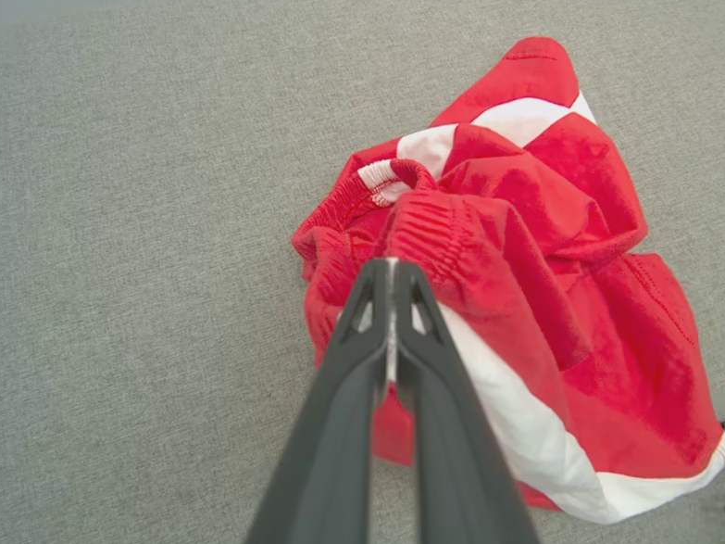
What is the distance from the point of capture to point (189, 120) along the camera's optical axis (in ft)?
0.920

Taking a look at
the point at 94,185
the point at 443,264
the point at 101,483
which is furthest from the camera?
the point at 94,185

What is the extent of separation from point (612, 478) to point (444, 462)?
202mm

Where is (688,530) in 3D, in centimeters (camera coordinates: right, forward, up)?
(18.4, 24.9, -14.7)

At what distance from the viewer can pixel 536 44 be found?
281 mm

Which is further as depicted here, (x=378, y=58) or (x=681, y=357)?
(x=378, y=58)

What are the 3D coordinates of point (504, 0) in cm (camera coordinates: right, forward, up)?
(10.9, 33.1, 20.9)

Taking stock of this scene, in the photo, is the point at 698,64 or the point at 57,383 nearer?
the point at 57,383

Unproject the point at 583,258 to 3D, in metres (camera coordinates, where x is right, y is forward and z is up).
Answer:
(0.112, 0.223, 0.007)

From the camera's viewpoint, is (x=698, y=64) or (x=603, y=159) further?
(x=698, y=64)

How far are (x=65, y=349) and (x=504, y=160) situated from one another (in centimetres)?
24.5

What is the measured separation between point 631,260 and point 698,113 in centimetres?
15.2

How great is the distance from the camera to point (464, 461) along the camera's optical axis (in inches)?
2.54

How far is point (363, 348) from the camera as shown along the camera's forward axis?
0.267 feet

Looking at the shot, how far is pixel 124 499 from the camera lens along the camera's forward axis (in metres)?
0.223

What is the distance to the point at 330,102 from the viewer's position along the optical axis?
0.947 feet

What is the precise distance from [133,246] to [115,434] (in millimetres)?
100

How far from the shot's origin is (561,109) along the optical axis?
0.829ft

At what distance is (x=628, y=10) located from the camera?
1.098 ft

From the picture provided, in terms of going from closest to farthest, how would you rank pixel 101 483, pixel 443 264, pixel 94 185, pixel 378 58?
pixel 443 264
pixel 101 483
pixel 94 185
pixel 378 58

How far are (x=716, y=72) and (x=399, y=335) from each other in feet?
1.267

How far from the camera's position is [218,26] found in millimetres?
307

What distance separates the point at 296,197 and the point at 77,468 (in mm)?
180
